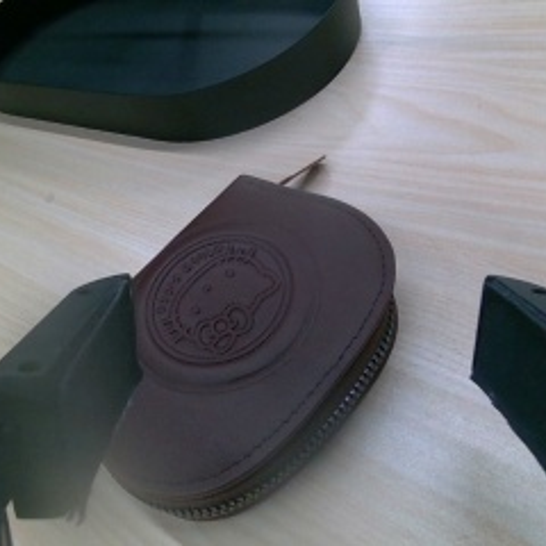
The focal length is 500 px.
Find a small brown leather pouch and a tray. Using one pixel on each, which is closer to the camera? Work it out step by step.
Small brown leather pouch: at (265, 308), depth ≈ 14.9 cm
Tray: at (155, 69), depth ≈ 30.3 cm
Comparison: 14.9 < 30.3
Answer: small brown leather pouch
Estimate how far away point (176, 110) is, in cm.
23.7
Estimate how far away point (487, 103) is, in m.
0.207
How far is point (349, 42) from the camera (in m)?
0.249
